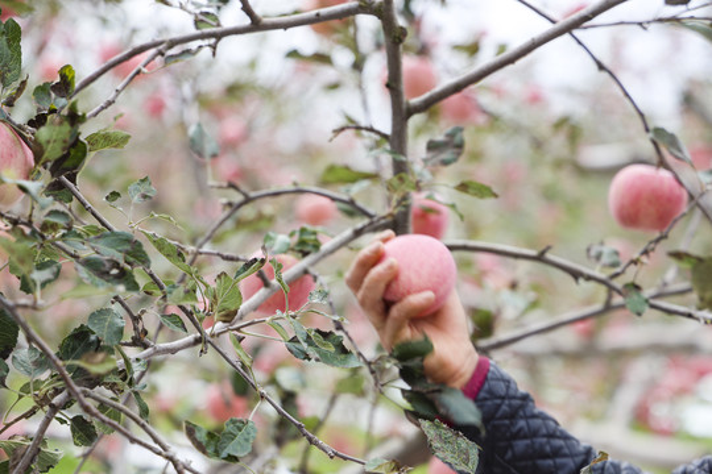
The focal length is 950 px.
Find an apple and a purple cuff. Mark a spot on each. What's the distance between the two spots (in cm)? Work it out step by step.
Apple: pixel (419, 269), depth ≈ 95.1 cm
Purple cuff: pixel (477, 378), depth ≈ 102.2 cm
Gap in the image plane ≈ 13.8 cm
Depth gap = 102.2 - 95.1 = 7.1 cm
Straight-line distance = √(gap in the image plane² + depth gap²) = √(13.8² + 7.1²) = 15.5 cm
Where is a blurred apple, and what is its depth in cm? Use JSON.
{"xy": [645, 198], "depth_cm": 120.3}
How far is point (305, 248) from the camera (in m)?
0.993
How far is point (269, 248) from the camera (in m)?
0.943
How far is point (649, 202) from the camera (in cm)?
120.3
